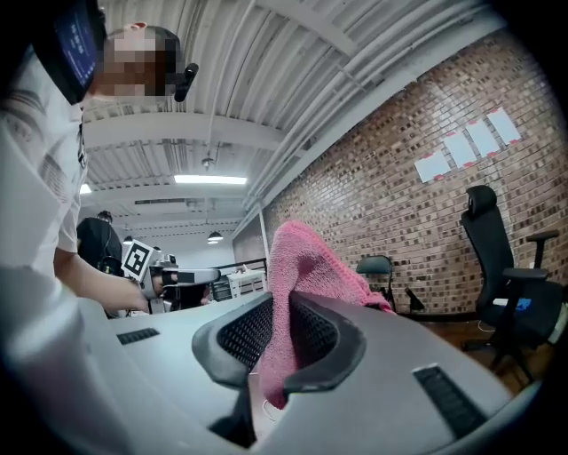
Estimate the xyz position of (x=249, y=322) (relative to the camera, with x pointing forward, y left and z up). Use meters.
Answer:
(0.071, 0.020, -0.060)

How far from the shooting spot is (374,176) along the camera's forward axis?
1290 millimetres

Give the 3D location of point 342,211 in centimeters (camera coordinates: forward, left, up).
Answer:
(171.0, -81.0, 19.0)

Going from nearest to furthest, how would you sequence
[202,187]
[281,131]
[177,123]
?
[177,123] < [281,131] < [202,187]

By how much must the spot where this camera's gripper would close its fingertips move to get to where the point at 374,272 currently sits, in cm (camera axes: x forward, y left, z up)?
(114.6, -102.5, -46.4)

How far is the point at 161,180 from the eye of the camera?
2316 millimetres

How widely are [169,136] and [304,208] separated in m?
2.322

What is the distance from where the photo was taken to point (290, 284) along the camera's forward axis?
0.333 ft

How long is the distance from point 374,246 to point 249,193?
2.792m

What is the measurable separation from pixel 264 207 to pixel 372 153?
2973 millimetres

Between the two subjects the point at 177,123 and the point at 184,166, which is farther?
the point at 184,166

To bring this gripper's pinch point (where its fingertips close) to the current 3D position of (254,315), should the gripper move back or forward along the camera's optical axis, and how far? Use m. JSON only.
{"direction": "back", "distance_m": 0.032}

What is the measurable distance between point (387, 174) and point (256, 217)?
3705mm

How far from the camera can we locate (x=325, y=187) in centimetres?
192.4

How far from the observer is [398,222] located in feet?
3.671

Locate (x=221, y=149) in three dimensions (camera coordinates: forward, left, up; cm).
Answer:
(210.8, 109.0, 135.8)

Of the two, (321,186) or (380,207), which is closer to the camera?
(380,207)

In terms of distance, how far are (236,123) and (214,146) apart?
0.648 meters

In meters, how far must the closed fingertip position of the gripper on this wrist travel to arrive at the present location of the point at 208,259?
5.498

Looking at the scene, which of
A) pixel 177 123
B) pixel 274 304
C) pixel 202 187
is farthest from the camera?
pixel 202 187

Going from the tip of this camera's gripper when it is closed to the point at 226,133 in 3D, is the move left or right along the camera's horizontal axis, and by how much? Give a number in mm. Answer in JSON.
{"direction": "left", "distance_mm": 729}

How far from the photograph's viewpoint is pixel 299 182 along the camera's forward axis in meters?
2.423

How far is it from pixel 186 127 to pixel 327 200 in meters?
2.167

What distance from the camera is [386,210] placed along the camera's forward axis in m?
1.216

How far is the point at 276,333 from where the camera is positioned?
89mm

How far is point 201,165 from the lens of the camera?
2345mm

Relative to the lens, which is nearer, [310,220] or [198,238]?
[310,220]
